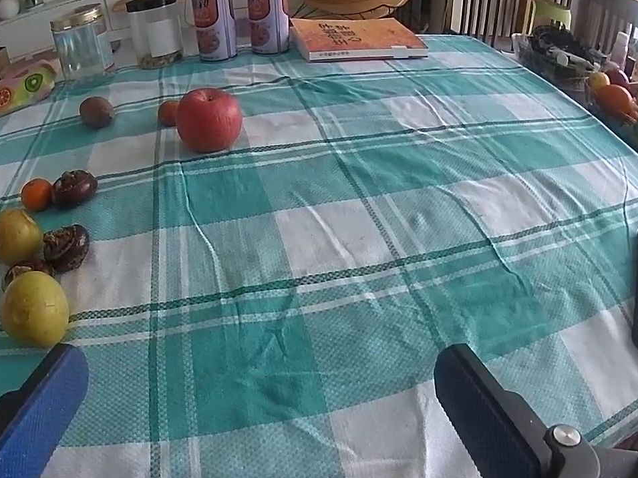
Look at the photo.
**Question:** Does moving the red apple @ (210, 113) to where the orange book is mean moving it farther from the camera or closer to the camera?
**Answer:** Farther

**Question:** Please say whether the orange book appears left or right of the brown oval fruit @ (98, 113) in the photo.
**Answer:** Right

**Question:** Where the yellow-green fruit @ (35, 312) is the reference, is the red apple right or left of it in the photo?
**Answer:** Right

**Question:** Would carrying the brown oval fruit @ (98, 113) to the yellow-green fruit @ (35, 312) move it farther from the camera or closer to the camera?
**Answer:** Closer

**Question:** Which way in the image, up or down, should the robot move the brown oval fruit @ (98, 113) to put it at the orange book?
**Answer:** Up

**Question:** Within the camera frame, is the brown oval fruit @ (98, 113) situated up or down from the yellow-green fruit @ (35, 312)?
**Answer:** Up

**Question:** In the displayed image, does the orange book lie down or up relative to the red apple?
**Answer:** Up

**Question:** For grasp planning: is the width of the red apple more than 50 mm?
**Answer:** Yes

